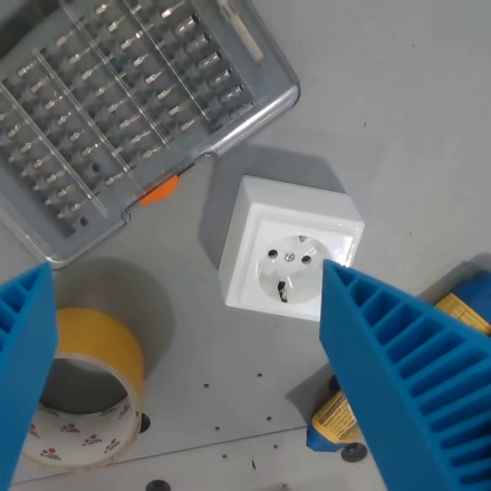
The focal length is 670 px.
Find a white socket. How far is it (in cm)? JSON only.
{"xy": [287, 228], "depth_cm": 34.7}
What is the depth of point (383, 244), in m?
0.405
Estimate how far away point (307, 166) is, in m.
0.382
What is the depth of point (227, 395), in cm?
45.1
